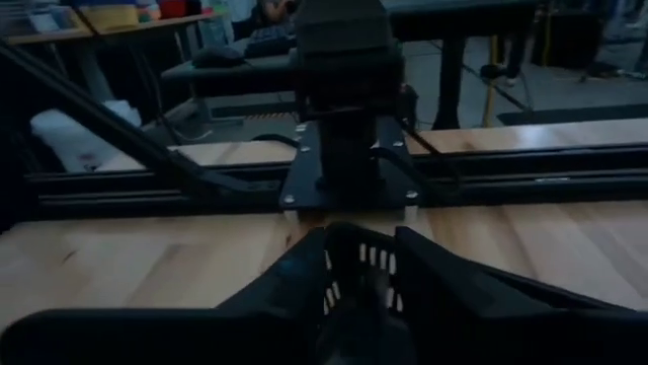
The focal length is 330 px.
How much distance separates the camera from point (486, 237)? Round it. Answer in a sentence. Point (486, 237) appears at a camera distance of 26 cm.
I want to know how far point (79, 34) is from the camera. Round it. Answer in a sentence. Relative to the camera, point (79, 34) sits at a depth of 155 cm.
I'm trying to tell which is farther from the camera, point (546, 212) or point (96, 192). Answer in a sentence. Of point (546, 212) and point (96, 192), the one with the larger depth is point (96, 192).
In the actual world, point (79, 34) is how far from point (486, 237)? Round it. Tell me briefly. Straight-line distance, point (79, 34) to point (486, 237): 198 cm.
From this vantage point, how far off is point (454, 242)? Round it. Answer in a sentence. The camera sees point (454, 242) at a depth of 26 cm.
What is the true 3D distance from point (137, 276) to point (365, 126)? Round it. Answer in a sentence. The distance from point (137, 276) to point (365, 126) is 22 cm.
